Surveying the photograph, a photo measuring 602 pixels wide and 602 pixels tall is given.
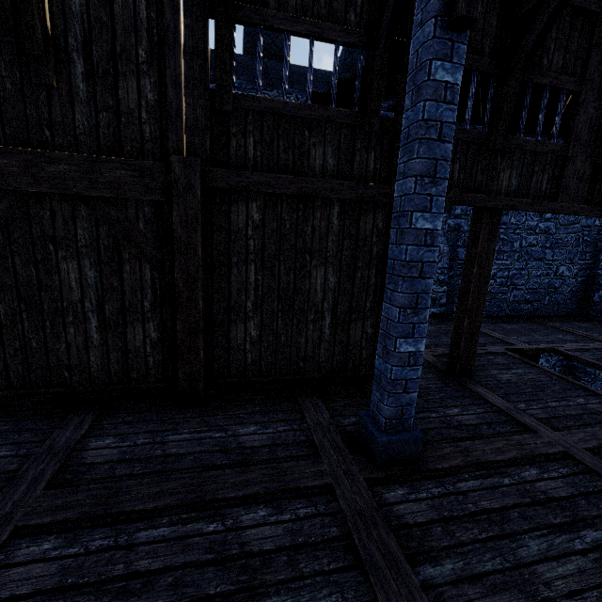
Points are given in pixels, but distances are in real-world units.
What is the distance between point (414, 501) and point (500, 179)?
4710mm

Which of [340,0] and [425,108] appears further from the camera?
[340,0]

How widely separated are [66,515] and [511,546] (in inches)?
145

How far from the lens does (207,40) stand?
3.45m

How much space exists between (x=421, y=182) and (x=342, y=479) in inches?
117

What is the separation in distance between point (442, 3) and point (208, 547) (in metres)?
4.71

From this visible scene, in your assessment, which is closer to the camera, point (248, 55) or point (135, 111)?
point (135, 111)

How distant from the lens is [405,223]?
9.30ft

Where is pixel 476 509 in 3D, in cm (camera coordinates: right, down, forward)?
(164, 195, 282)

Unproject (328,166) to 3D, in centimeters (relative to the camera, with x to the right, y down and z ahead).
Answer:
(38, -184, 409)

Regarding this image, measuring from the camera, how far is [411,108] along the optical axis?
2736 millimetres

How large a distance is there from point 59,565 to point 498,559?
330cm

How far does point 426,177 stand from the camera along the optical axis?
271 centimetres

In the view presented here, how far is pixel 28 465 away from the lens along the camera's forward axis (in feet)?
9.85

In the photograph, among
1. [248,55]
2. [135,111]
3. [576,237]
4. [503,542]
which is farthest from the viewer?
[576,237]

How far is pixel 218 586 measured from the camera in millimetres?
2092

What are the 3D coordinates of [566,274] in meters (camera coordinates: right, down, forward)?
(9.57, -0.97, 10.84)

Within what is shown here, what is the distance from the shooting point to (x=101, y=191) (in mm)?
3541

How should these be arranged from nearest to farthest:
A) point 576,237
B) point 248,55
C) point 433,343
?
point 433,343 → point 248,55 → point 576,237

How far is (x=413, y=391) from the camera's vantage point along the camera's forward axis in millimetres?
3199

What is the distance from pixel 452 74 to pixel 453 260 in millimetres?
8072

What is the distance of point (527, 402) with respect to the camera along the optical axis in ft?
15.9

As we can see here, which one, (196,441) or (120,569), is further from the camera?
(196,441)
